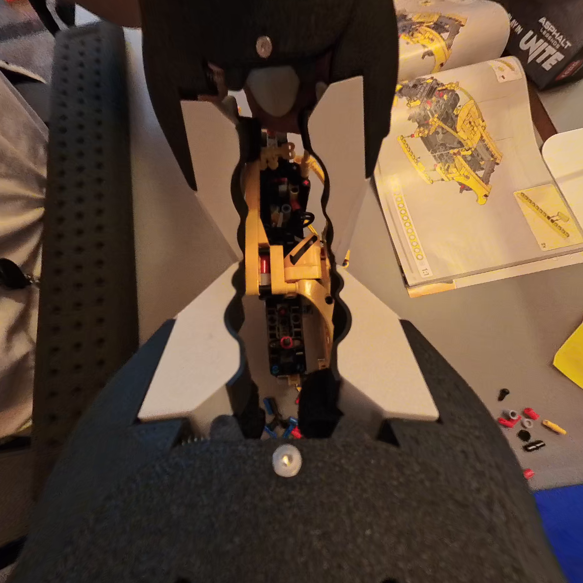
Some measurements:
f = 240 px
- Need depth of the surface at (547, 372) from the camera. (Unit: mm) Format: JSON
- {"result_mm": 234}
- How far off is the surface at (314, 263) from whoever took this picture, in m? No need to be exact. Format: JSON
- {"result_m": 0.15}
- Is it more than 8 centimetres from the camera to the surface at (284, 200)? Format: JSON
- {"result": true}
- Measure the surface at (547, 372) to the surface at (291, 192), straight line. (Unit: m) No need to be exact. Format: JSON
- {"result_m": 0.29}
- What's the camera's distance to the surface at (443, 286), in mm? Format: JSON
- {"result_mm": 259}
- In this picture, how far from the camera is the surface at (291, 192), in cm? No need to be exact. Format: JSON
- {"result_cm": 18}
